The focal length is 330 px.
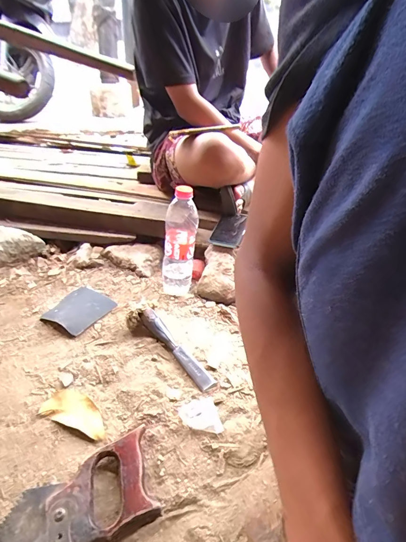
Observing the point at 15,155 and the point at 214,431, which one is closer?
the point at 214,431

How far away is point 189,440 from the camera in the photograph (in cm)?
44.0

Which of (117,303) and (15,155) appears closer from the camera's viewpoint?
(117,303)

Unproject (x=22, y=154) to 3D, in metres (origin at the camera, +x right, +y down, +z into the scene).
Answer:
(-0.712, -0.459, 1.312)

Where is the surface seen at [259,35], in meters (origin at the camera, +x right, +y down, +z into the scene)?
(0.179, -0.741, 1.046)

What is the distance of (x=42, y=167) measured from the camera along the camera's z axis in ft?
3.925

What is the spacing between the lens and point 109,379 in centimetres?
51.4

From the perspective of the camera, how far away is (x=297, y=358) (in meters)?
0.251

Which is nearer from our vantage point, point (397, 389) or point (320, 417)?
point (397, 389)

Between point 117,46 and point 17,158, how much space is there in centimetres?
155.3

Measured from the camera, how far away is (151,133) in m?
1.052

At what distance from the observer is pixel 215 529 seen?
0.361m

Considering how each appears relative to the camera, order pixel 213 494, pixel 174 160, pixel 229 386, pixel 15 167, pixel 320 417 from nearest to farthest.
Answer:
pixel 320 417
pixel 213 494
pixel 229 386
pixel 174 160
pixel 15 167

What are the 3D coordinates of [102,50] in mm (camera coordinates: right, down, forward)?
(-637, -1401, 2113)

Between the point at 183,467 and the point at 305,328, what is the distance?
294 millimetres

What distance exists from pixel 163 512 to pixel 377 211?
1.332ft

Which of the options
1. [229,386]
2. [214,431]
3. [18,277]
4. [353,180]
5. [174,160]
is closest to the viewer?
[353,180]

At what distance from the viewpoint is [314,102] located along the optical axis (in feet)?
0.483

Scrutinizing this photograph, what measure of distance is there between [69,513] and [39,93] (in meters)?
2.085

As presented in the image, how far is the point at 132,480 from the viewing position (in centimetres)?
38.5

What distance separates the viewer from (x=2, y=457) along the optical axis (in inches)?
16.68

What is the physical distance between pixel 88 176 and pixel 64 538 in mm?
1069

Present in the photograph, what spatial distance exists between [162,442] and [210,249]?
0.407m
